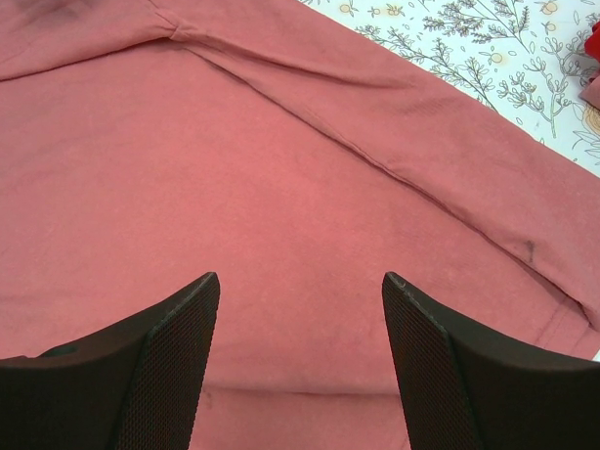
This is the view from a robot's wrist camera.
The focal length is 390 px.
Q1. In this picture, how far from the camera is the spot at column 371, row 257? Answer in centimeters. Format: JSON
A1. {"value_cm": 27.5}

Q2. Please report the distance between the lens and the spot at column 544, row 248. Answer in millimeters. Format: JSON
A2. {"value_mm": 254}

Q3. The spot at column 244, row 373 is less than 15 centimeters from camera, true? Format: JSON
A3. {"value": false}

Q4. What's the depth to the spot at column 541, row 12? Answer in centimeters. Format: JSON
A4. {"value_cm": 31.9}

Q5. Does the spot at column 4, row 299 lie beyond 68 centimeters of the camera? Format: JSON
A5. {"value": false}

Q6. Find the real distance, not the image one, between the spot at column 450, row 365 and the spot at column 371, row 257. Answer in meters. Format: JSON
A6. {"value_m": 0.195}

